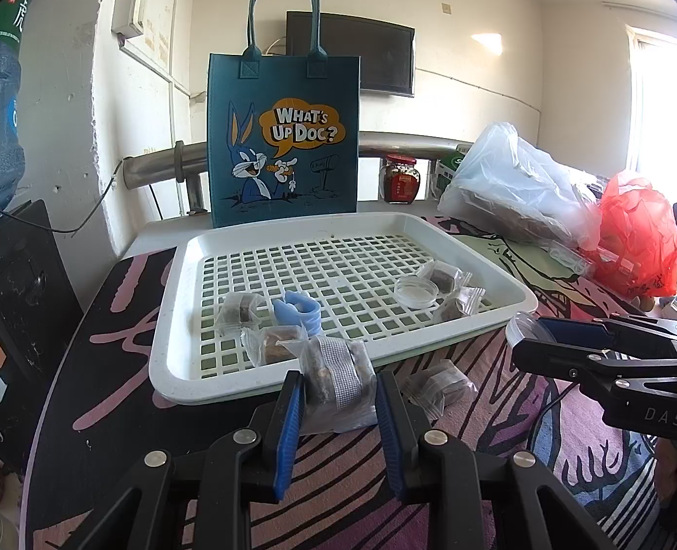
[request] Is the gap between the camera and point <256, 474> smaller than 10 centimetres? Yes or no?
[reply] Yes.
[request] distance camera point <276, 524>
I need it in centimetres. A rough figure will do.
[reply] 11
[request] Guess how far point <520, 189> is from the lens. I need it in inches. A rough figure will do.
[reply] 18
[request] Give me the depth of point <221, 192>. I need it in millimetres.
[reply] 445
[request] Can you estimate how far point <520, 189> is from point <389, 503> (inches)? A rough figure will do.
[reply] 21
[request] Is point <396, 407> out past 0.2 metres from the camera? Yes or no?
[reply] No.
